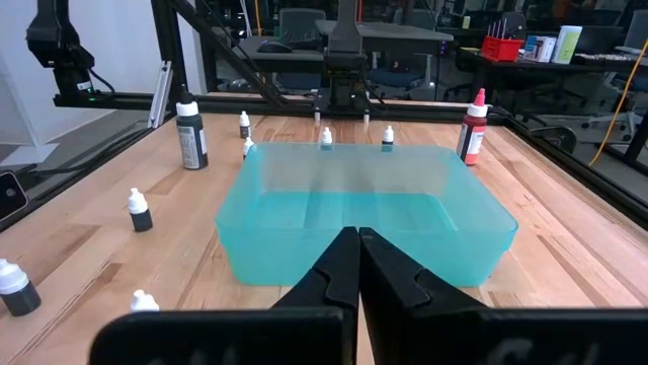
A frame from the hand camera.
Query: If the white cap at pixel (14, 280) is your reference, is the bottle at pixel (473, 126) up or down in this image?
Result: up
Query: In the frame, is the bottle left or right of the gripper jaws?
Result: right
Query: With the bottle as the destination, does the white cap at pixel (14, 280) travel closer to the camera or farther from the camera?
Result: farther
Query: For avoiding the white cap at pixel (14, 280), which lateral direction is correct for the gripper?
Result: right
